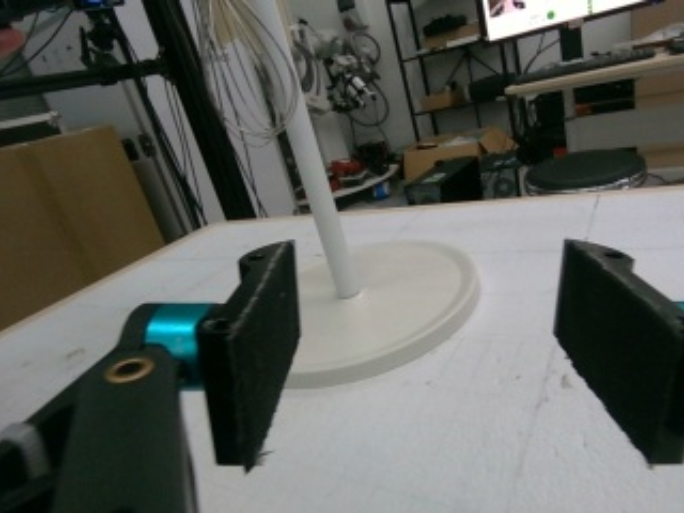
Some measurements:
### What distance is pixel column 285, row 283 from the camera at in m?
about 0.096 m

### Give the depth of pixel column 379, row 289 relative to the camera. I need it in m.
about 0.374 m

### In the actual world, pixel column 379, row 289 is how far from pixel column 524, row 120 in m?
about 2.960 m

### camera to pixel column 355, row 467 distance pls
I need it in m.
about 0.227 m

